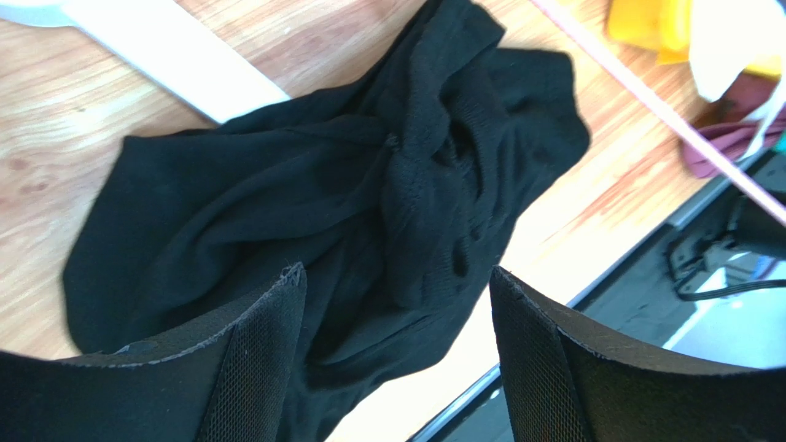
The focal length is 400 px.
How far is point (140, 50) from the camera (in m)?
0.16
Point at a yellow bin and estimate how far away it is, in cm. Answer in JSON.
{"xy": [648, 23], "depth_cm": 24.8}
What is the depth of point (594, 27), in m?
0.28
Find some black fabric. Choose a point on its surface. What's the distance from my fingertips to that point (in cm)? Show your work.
Where the fingertips would meet: pixel (396, 275), depth ≈ 14.9 cm
Black fabric: pixel (369, 182), depth ≈ 19.3 cm
Ahead = object depth - fingertip depth = 19.3 - 14.9 = 4.4 cm
Right of the fingertips ≈ -1.3 cm
Down from the fingertips ≈ -4.0 cm
Distance = sqrt(ahead^2 + right^2 + down^2) = sqrt(4.4^2 + (-1.3)^2 + (-4.0)^2) = 6.1 cm
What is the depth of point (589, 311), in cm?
34.7
